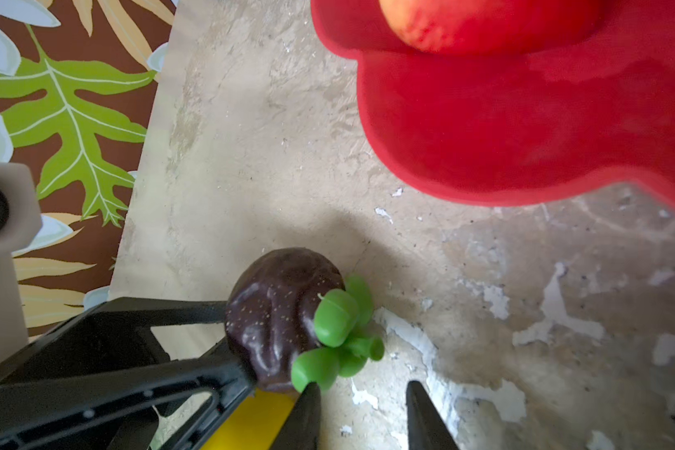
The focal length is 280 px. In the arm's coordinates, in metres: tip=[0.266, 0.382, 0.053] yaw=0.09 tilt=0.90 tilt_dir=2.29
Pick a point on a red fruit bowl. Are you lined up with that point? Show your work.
Red fruit bowl: at (633, 104)
Where the gripper would land if it went straight down: (412, 374)
Error right in the picture ~ 0.087 m
Error up in the picture ~ 0.087 m
Picture right, in the arm's axes = (cos(yaw), sin(yaw)) = (cos(0.09), sin(0.09)) = (0.996, 0.090)
Picture up, in the arm's axes = (-sin(yaw), cos(yaw)) = (-0.090, 0.996)
Move = error right * picture right + error up * picture up = 0.087 * (0.996, 0.090) + 0.087 * (-0.090, 0.996) = (0.079, 0.094) m
Goal = tip + move = (0.266, 0.382) + (0.079, 0.094) = (0.345, 0.476) m
Length of the move = sqrt(0.079**2 + 0.094**2) = 0.123 m
Lined up (within 0.02 m)? 0.123 >= 0.02, so no
